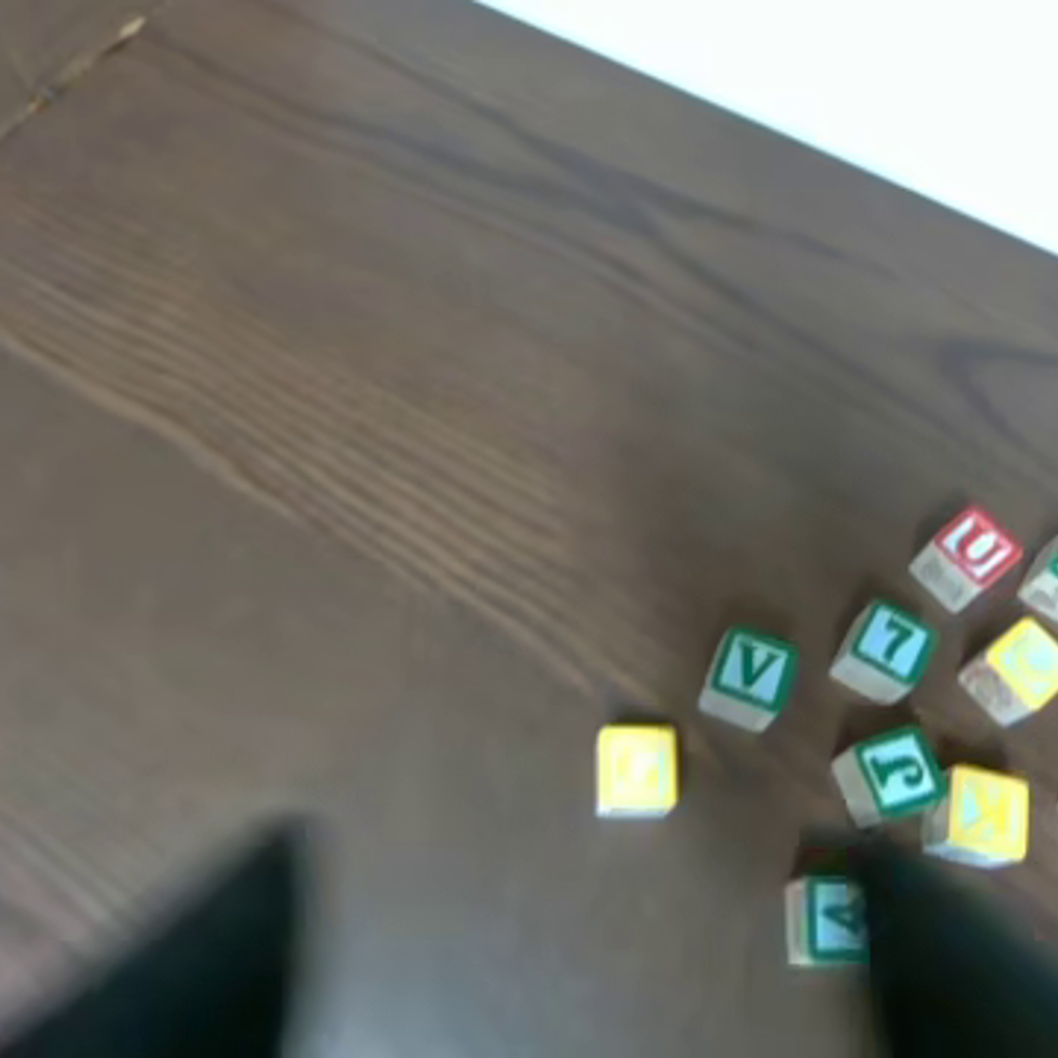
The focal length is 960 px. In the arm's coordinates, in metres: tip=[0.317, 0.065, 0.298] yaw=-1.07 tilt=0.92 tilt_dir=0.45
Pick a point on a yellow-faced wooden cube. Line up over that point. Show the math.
Yellow-faced wooden cube: at (1018, 674)
Spot straight below the gripper: (515, 972)
Gap right in the picture ≈ 0.204 m
Gap up in the picture ≈ 0.113 m
Picture right, in the arm's axes = (cos(yaw), sin(yaw)) = (cos(-1.07), sin(-1.07)) = (0.480, -0.877)
Picture up, in the arm's axes = (-sin(yaw), cos(yaw)) = (0.877, 0.480)
Move = gap right × picture right + gap up × picture up = 0.204 × (0.480, -0.877) + 0.113 × (0.877, 0.480) = (0.197, -0.125) m
Goal = tip + move = (0.317, 0.065) + (0.197, -0.125) = (0.514, -0.060) m
Distance to move = √(0.197² + (-0.125)²) = 0.233 m
Lined up already (within 0.02 m)? 0.233 ≥ 0.02, so no
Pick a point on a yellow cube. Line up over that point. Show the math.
Yellow cube: at (633, 745)
Spot straight below the gripper: (515, 972)
Gap right in the picture ≈ 0.043 m
Gap up in the picture ≈ 0.081 m
Picture right, in the arm's axes = (cos(yaw), sin(yaw)) = (cos(-1.07), sin(-1.07)) = (0.480, -0.877)
Picture up, in the arm's axes = (-sin(yaw), cos(yaw)) = (0.877, 0.480)
Move = gap right × picture right + gap up × picture up = 0.043 × (0.480, -0.877) + 0.081 × (0.877, 0.480) = (0.092, 0.001) m
Goal = tip + move = (0.317, 0.065) + (0.092, 0.001) = (0.409, 0.066) m
Distance to move = √(0.092² + 0.001²) = 0.092 m
Lined up already (within 0.02 m)? 0.092 ≥ 0.02, so no
